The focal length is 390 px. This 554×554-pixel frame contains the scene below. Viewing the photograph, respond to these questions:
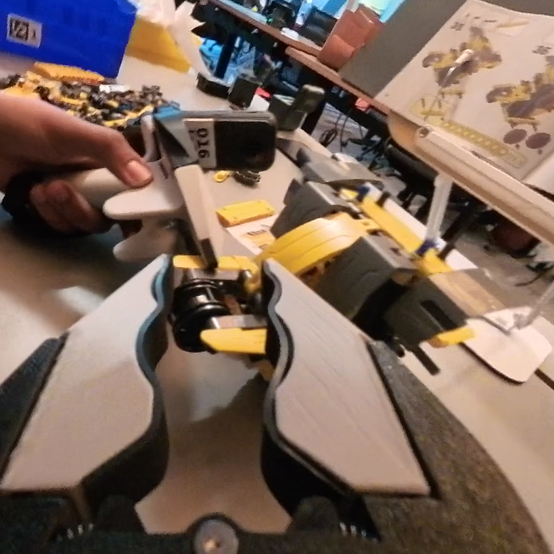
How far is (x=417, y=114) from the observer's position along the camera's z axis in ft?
1.440

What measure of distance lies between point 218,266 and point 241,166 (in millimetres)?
151

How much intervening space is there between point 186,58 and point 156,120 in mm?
724

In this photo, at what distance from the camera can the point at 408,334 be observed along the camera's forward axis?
16.6 cm

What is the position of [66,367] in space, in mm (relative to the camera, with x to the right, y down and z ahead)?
(-47, 20, 79)

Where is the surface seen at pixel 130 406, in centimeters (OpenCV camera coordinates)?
(-2.9, 2.6, 7.2)

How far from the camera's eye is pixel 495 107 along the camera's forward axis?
397 millimetres

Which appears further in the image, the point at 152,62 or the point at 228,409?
the point at 152,62

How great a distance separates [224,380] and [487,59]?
1.320 ft

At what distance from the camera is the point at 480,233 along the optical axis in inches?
156.20

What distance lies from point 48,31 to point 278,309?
614 millimetres

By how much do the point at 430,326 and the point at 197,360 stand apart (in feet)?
0.455

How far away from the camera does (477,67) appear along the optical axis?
1.385ft

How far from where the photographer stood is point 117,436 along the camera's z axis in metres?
0.065

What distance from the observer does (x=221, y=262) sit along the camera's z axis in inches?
8.07

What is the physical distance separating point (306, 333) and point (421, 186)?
8.132 feet

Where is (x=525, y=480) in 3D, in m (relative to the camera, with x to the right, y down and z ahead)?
(0.172, 0.146, 0.294)

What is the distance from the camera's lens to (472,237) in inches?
149.71

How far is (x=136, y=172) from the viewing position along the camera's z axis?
0.732 ft
